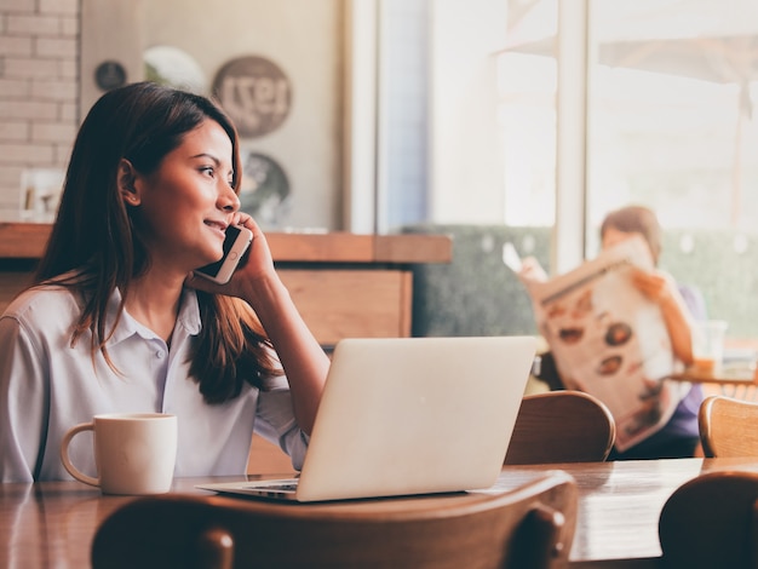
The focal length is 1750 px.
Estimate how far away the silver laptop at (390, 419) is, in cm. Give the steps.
Opposite edges: (201, 487), (495, 483)
Physical size ≈ 32.1 cm
Size in the image = √((495 - 201)² + (487 - 483)²) = 294 px
Distance = focal length × physical size / size in the image = 1750 × 32.1 / 294 = 191.1 cm
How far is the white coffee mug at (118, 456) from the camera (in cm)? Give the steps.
Opposite edges: (60, 454), (176, 454)
Physical size ≈ 13.7 cm
Size in the image = 176 - 60 = 116 px
Distance = focal length × physical size / size in the image = 1750 × 13.7 / 116 = 206.7 cm
